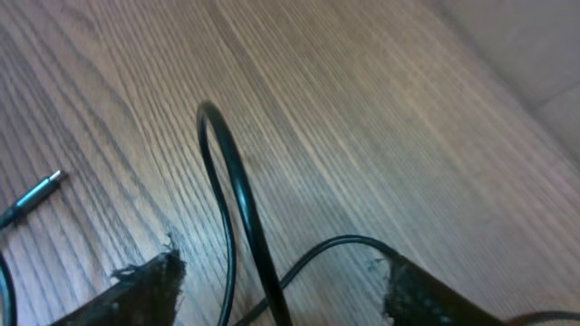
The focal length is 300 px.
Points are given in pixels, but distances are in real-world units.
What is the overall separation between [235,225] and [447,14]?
0.24 m

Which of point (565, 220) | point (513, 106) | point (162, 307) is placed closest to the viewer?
point (162, 307)

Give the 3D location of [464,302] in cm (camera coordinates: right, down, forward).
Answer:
(3.9, 3.1, 6.4)

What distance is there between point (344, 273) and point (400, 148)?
0.300 feet

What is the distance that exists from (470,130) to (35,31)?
0.33m

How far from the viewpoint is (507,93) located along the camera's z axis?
0.722ft

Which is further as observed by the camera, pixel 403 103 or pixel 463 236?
pixel 403 103

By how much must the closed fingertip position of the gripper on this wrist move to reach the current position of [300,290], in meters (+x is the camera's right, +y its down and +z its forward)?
(0.008, 0.041, 0.078)

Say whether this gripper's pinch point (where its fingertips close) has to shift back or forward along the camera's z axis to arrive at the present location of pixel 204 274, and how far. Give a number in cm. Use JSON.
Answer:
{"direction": "forward", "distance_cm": 7.9}

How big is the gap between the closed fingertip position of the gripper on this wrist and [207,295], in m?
0.10

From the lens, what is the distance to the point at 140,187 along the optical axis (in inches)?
7.41

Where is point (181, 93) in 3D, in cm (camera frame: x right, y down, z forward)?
(-7.6, -4.9, 21.0)

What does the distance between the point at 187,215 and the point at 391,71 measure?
179mm

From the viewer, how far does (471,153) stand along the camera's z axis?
204mm

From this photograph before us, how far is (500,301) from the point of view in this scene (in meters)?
0.17

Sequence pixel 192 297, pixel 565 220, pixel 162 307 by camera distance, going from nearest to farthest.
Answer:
pixel 162 307, pixel 192 297, pixel 565 220

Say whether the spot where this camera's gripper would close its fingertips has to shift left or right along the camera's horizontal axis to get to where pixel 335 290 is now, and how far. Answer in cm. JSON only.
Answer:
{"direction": "right", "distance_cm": 2.9}

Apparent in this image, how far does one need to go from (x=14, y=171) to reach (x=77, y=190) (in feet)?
0.14

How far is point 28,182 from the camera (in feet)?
0.61

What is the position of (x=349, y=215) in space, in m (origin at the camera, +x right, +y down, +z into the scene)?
(0.040, 0.034, 0.188)

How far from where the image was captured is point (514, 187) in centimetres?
19.7

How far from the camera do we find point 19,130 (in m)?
0.20

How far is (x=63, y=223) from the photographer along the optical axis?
0.18m

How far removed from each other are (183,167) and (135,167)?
0.03 metres

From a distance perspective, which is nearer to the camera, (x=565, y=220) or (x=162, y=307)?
(x=162, y=307)

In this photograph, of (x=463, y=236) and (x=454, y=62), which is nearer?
(x=463, y=236)

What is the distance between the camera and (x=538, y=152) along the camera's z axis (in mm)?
206
